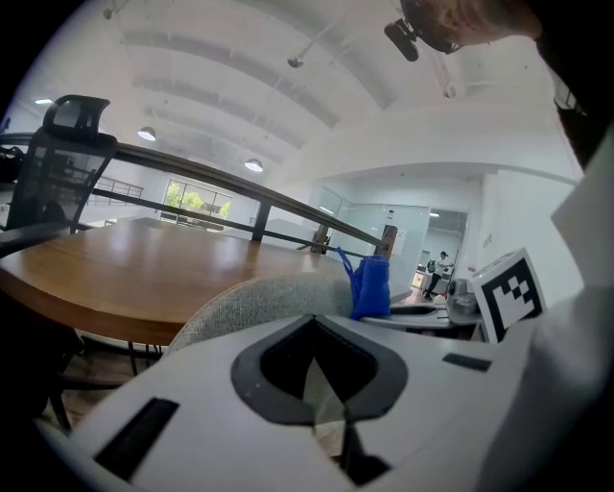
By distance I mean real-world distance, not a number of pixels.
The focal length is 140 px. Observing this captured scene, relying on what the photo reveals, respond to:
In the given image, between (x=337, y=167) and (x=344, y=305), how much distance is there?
3022 mm

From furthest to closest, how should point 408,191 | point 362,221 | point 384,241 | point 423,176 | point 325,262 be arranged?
point 362,221 → point 408,191 → point 423,176 → point 384,241 → point 325,262

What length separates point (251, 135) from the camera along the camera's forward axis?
352.6 cm

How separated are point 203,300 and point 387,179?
4.200m

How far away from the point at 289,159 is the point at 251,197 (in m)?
4.754

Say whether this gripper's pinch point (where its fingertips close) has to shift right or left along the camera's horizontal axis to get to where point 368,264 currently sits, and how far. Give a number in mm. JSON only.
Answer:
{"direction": "right", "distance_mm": 61}

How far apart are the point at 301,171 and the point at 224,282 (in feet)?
13.548

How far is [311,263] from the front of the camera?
56.9 centimetres

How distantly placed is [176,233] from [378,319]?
547 mm

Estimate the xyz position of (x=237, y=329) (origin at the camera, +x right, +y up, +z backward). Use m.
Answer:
(-0.051, -0.059, -0.088)

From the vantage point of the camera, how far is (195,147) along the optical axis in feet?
12.205

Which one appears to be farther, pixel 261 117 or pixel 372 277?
pixel 261 117

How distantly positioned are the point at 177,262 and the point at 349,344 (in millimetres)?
266

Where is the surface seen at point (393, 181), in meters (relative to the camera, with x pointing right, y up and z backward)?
(2.171, 1.662, -3.248)

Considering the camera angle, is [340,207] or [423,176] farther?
[340,207]

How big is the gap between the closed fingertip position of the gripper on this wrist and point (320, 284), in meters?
0.043

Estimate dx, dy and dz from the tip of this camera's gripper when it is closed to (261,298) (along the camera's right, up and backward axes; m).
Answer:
(-0.046, 0.012, 0.002)

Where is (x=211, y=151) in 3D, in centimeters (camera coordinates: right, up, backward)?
(-348.9, 336.0, -404.0)

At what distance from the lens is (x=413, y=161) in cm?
148.9

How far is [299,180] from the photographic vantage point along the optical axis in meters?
3.725

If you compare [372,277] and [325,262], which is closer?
[372,277]

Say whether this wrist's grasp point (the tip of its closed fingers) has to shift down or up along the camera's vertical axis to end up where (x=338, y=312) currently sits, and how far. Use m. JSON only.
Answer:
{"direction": "down", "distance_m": 0.022}

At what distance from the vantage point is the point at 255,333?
0.075 metres

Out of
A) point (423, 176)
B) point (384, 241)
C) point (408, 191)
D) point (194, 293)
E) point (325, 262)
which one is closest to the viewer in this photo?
point (194, 293)

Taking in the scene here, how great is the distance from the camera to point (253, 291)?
106mm

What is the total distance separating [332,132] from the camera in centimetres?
299.8

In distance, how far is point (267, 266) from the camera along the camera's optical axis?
345mm
